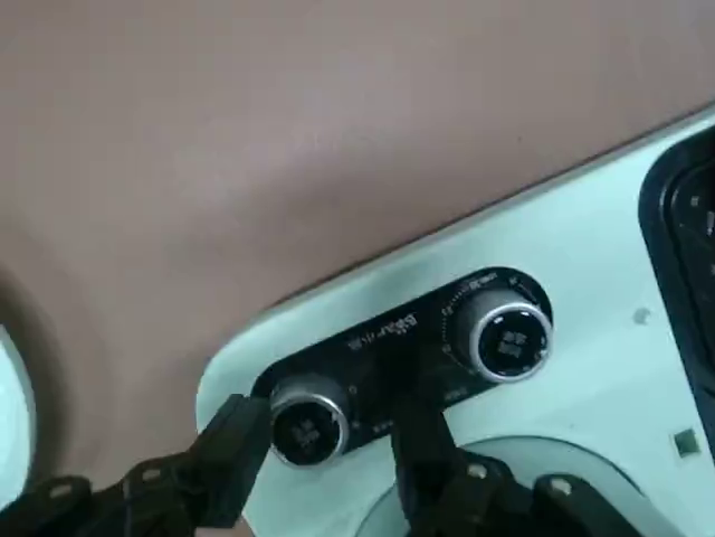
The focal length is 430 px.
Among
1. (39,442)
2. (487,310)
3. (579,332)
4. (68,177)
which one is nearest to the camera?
(487,310)

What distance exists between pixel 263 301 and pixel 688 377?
0.650 ft

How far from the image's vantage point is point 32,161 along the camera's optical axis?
0.209 m

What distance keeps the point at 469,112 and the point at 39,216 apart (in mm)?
221

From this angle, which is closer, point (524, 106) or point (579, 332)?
point (579, 332)

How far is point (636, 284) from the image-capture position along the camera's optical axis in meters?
0.171

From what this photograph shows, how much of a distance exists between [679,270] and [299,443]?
163 millimetres

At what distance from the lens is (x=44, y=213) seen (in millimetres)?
213

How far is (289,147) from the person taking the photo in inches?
8.42

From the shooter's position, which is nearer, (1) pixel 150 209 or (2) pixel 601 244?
(2) pixel 601 244

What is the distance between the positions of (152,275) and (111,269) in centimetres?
2.1

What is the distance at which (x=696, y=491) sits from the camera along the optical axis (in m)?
0.195

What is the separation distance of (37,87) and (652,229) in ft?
0.915

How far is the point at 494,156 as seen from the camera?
0.219 metres

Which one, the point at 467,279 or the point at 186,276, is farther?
the point at 186,276

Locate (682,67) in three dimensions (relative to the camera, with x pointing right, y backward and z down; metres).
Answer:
(0.162, -0.216, -0.103)

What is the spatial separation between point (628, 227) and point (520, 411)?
0.279ft

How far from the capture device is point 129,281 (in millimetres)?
222

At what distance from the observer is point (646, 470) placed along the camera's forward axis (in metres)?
0.191

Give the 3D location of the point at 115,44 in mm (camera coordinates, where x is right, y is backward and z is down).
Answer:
(-115, -201, -108)

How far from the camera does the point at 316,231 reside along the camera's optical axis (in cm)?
22.2

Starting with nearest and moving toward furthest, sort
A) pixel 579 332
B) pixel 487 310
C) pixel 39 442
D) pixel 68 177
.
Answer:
pixel 487 310, pixel 579 332, pixel 68 177, pixel 39 442

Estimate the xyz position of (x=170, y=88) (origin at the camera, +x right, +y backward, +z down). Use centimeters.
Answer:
(-9.2, -20.6, -8.9)
